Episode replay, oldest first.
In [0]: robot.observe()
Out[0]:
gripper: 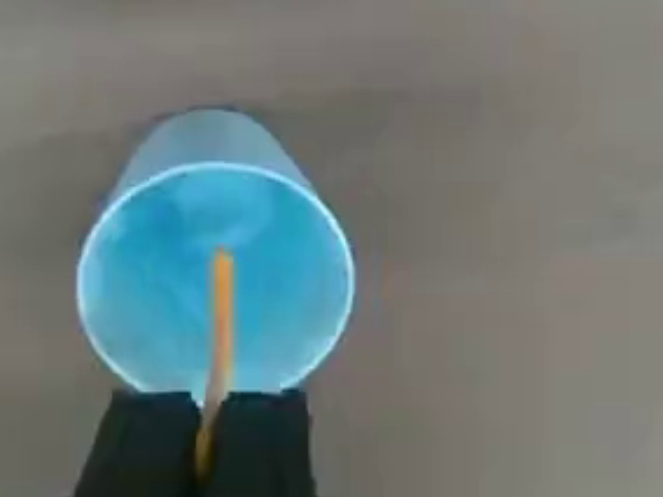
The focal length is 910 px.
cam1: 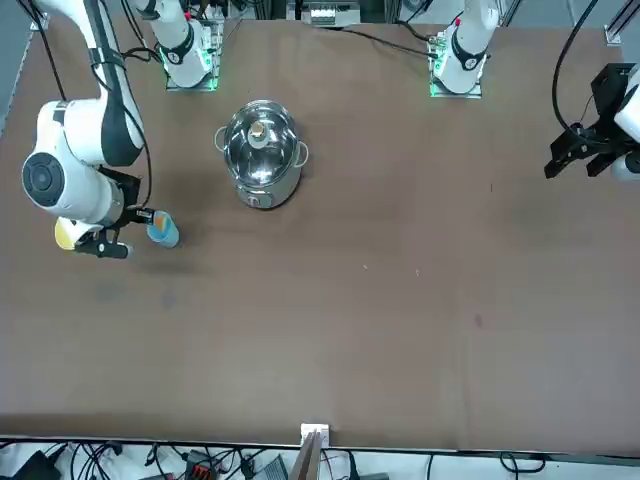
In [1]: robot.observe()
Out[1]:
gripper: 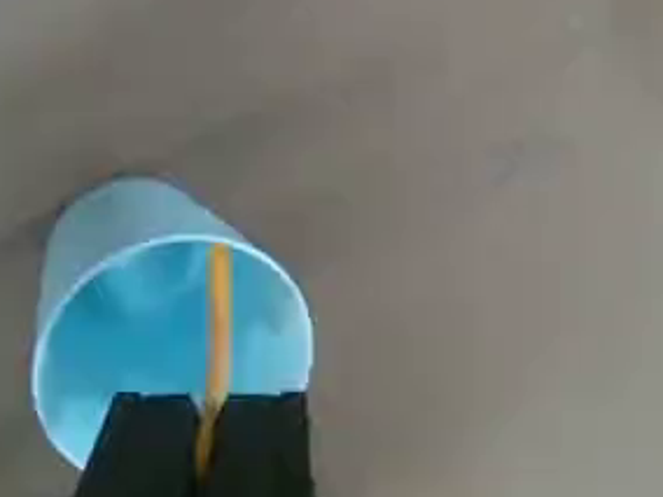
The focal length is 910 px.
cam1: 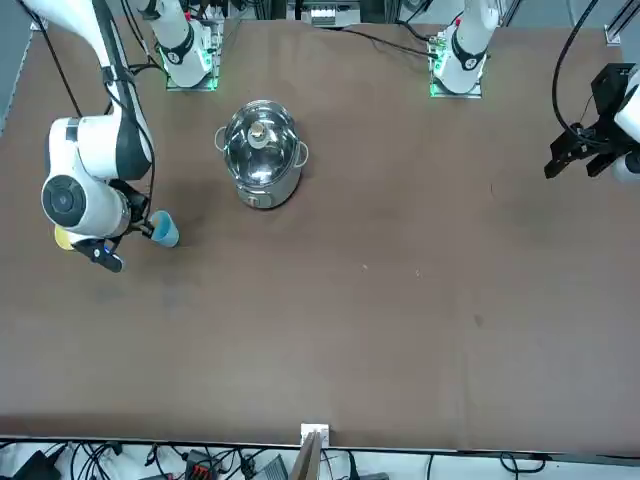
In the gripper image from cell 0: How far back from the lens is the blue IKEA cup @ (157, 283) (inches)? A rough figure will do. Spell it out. Twelve inches.
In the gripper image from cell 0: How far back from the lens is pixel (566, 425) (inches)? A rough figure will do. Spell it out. Sixteen inches.
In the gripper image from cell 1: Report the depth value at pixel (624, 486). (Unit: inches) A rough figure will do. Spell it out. Seventeen inches.
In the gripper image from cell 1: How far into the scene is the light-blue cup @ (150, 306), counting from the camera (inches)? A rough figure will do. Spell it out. Thirteen inches.
